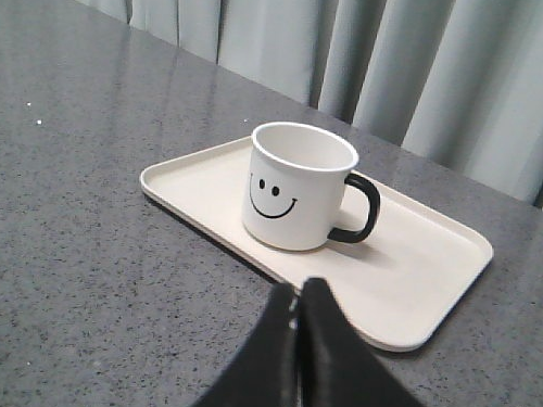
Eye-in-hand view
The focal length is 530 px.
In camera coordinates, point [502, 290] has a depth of 0.480m.
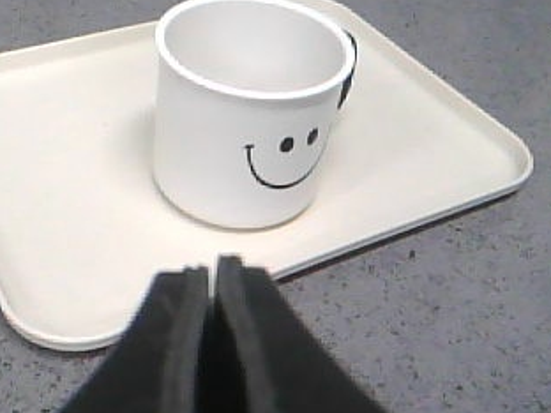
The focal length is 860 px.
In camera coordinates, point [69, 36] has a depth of 0.541m.
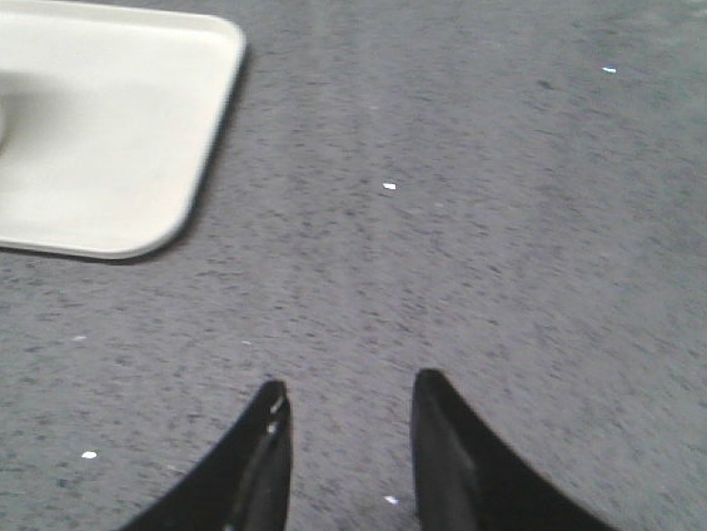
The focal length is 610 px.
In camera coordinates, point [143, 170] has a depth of 0.356m.
